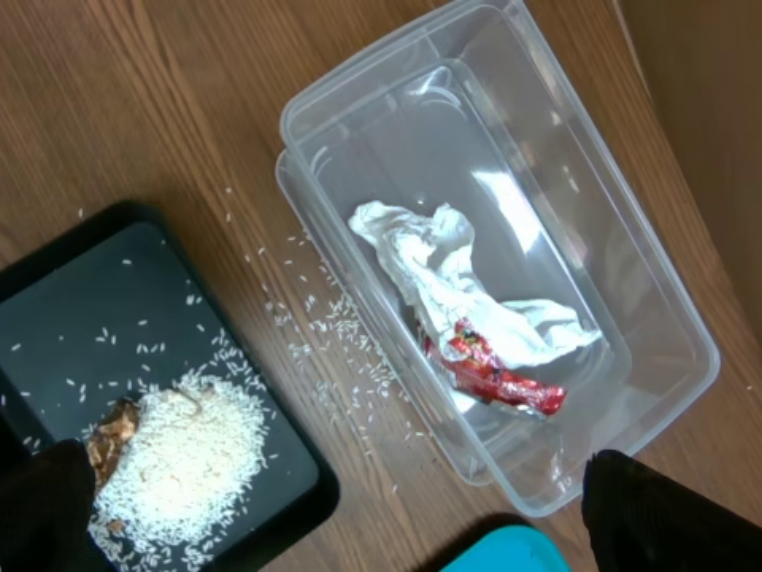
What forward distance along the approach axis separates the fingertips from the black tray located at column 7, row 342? 243 millimetres
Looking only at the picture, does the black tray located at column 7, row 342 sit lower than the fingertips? No
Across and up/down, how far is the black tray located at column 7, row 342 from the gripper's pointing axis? Left: 242 millimetres, then down: 125 millimetres
